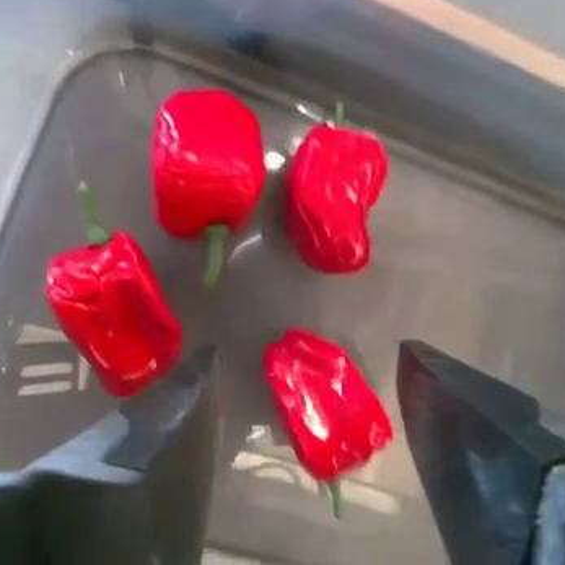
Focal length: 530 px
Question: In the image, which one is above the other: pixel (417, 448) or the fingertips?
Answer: The fingertips

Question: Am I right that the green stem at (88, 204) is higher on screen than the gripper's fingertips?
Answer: Yes

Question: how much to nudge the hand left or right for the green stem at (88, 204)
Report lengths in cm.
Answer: 5.9 cm left

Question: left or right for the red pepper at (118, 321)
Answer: Left

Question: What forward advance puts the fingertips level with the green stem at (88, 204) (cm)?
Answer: About 4.1 cm

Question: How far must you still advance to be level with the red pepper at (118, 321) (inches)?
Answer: About 0.2 in

